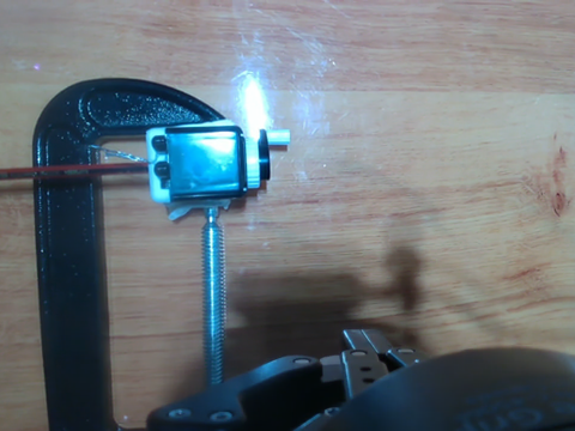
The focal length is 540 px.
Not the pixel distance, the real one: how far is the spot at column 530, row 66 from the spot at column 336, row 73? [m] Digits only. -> 0.146
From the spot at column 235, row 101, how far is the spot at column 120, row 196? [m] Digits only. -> 0.112
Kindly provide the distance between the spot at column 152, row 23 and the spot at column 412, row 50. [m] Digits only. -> 0.193
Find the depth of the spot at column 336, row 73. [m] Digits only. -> 0.407
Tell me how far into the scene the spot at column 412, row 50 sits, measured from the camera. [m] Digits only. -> 0.409
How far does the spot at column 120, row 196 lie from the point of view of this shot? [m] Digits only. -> 0.401
